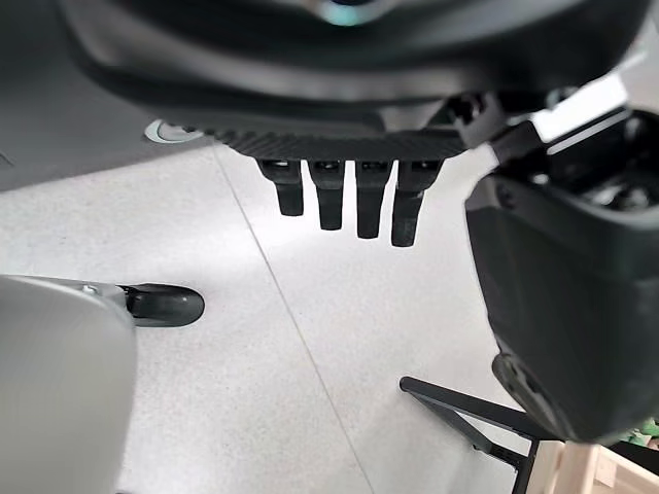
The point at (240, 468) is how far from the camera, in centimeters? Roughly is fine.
53
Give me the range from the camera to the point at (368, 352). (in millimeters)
669
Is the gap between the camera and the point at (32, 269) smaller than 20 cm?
no
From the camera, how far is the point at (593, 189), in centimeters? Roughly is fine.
6
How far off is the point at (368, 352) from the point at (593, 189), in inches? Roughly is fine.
25
